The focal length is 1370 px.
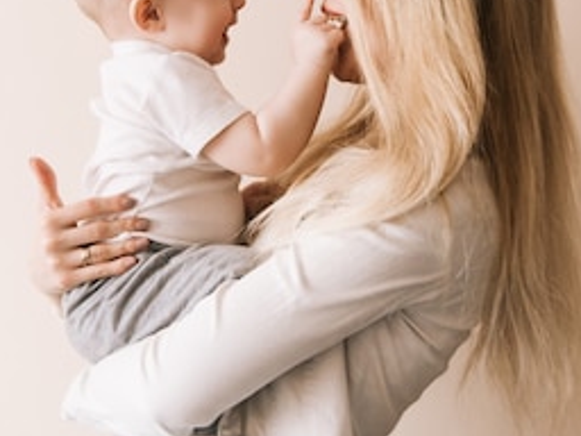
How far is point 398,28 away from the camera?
150 centimetres

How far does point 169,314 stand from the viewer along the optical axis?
1.50 m

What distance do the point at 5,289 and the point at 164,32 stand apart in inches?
27.7

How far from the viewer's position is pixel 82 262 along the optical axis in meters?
1.56

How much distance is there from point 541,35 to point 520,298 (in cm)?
31

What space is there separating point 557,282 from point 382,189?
32cm

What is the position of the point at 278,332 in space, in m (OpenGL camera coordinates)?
(-0.01, -0.12, -1.40)

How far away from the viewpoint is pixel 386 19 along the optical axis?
1.51 meters

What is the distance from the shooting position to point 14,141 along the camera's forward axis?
2161 mm

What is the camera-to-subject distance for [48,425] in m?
2.21

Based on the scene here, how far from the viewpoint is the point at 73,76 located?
84.6 inches

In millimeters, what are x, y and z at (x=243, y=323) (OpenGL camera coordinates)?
(-47, -106, -1400)

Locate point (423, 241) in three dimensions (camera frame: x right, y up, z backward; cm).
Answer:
(14, -2, -145)

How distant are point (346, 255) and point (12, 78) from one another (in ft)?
2.99

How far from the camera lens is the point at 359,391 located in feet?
5.05

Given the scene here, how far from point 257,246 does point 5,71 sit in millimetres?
756

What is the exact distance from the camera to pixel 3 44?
214 cm

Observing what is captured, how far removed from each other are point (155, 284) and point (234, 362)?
0.18 meters
